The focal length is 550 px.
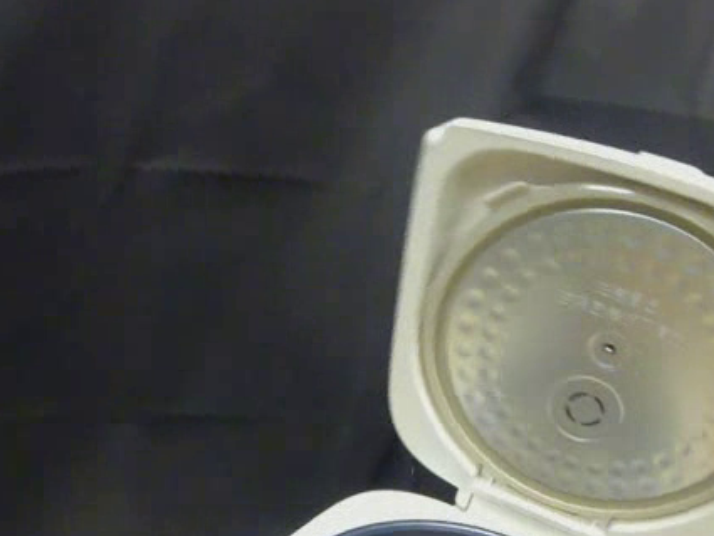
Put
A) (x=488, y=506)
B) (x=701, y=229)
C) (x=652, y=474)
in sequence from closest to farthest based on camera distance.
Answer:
(x=701, y=229), (x=652, y=474), (x=488, y=506)

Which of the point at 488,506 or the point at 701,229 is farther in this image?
the point at 488,506

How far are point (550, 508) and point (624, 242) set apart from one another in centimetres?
17.5

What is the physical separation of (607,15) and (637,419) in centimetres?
89.8

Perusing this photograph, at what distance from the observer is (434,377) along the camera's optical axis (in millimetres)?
292

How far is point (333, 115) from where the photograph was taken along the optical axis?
2.673 feet

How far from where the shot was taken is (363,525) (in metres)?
0.260

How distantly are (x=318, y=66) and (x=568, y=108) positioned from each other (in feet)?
1.368

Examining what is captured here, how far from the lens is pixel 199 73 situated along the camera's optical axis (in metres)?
0.713

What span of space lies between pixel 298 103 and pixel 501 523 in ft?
2.318

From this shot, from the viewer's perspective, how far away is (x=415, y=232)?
0.273 m

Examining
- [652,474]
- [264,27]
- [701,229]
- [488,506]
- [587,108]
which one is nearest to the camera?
[701,229]

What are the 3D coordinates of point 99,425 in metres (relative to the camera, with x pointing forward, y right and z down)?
(0.809, -0.444, 0.278)

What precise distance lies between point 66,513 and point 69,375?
1.088 ft

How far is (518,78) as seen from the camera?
919 mm

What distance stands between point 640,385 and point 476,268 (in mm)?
107

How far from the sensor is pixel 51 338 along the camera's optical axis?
2.429 ft

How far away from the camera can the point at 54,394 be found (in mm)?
762

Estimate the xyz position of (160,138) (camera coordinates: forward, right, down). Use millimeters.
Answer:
(725, -278, -224)

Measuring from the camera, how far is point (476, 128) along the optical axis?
0.242 meters

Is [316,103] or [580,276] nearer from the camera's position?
[580,276]

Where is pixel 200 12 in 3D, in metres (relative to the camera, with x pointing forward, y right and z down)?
(0.676, -0.224, -0.433)

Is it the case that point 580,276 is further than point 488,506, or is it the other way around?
point 488,506
